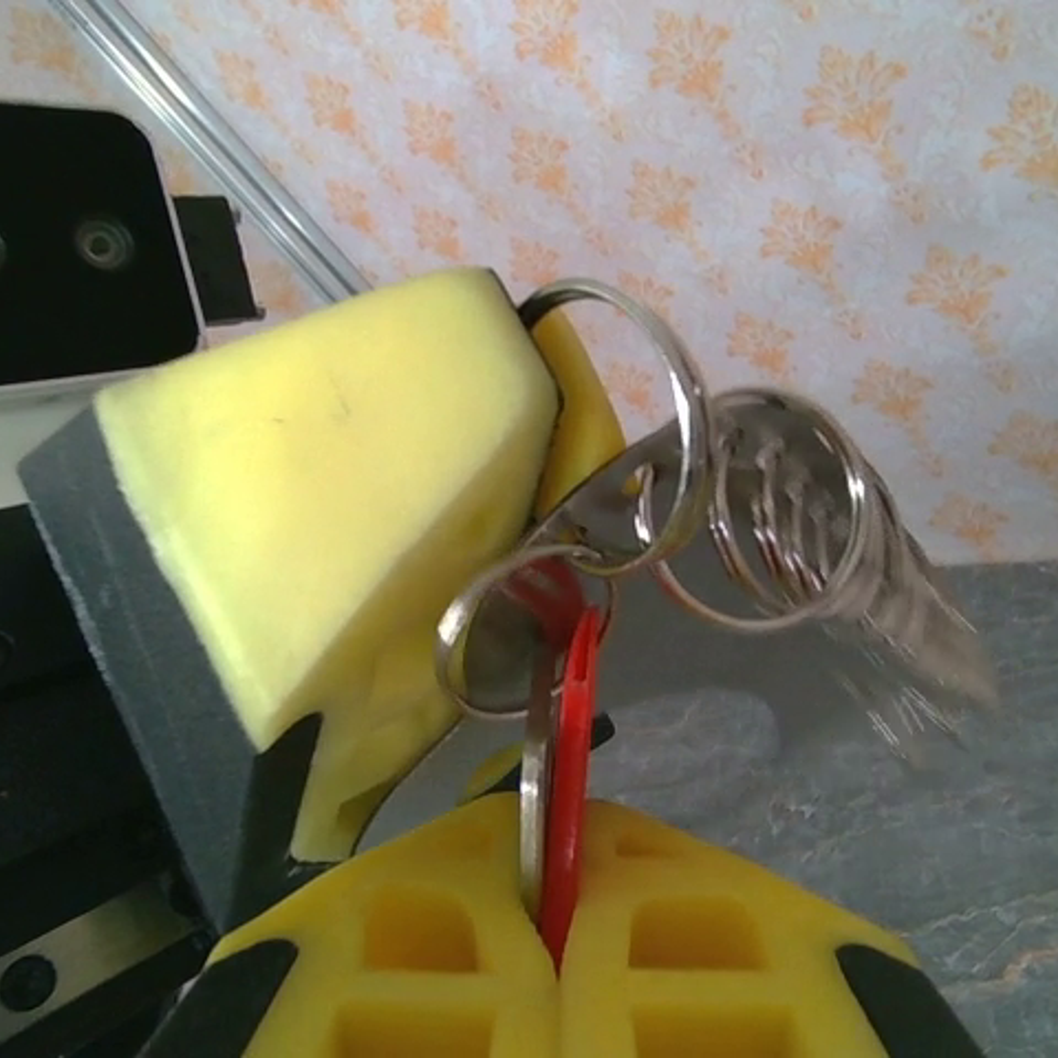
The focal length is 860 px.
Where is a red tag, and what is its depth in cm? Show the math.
Location: (571, 750)
Edge pixels: (553, 957), (585, 610)
Span in the image = sqrt((585 - 553)^2 + (957 - 610)^2) = 348 px
Physical span ≈ 3.1 cm
Distance from the camera = focal length * physical span / span in the image = 860 * 3.1 / 348 = 7.7 cm
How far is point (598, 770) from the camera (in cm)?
74.6
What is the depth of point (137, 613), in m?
0.080
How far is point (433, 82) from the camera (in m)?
0.587
